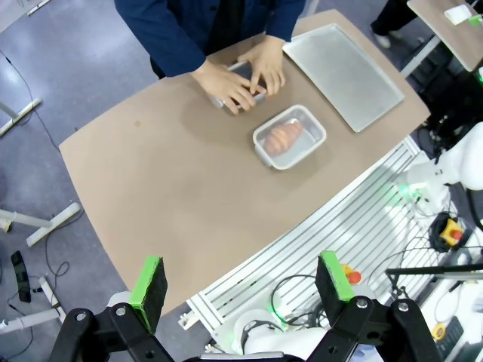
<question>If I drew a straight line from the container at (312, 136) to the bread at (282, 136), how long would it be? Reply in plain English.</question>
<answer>Straight-line distance, the container at (312, 136) to the bread at (282, 136): 10.8 centimeters.</answer>
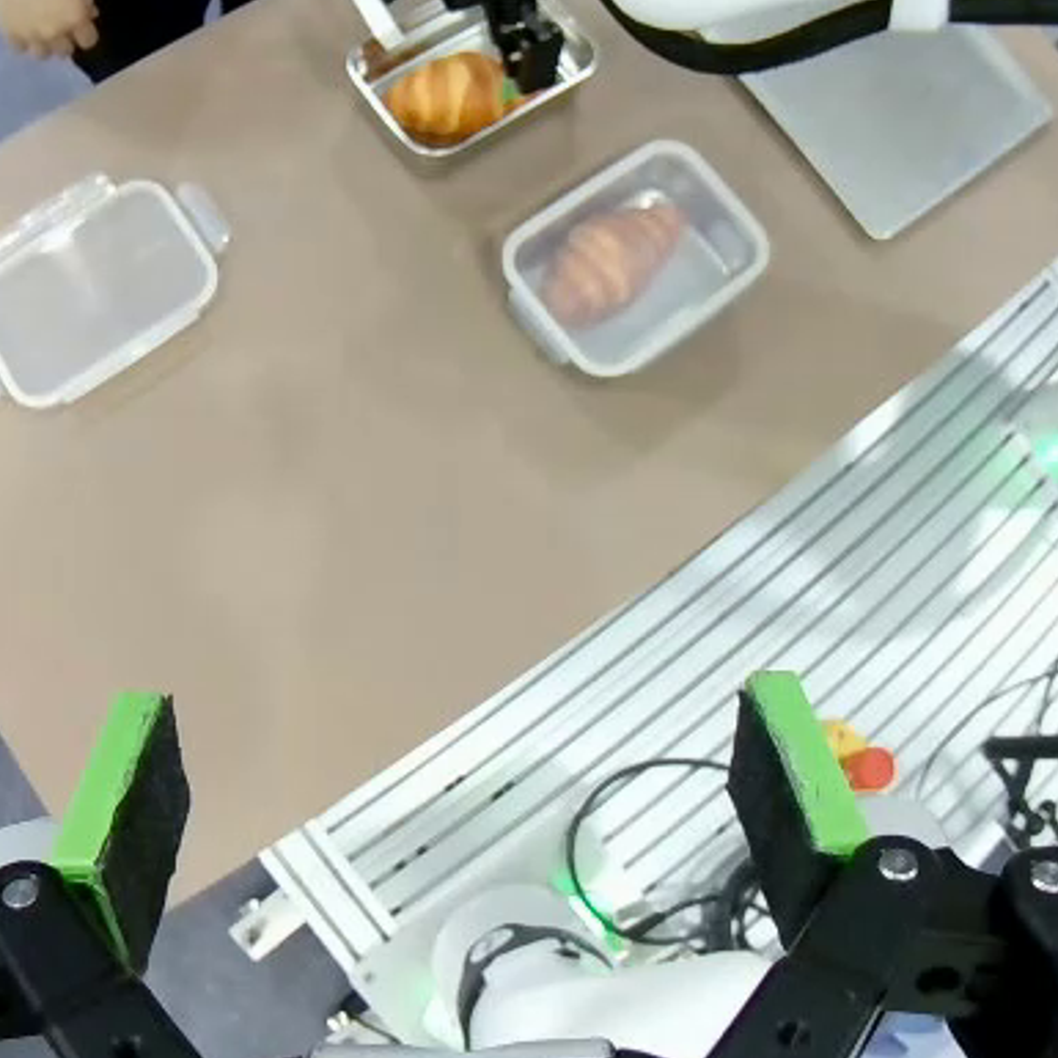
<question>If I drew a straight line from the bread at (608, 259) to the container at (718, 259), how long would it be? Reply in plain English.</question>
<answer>Straight-line distance, the bread at (608, 259) to the container at (718, 259): 10.9 centimeters.</answer>
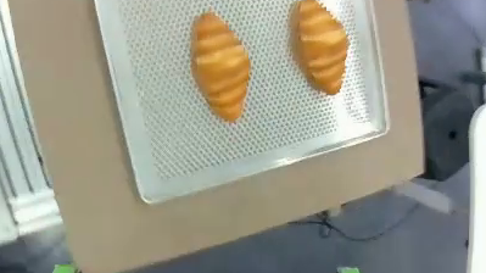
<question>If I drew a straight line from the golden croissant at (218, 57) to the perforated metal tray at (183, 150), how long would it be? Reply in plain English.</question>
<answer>Straight-line distance, the golden croissant at (218, 57) to the perforated metal tray at (183, 150): 13.7 centimeters.</answer>
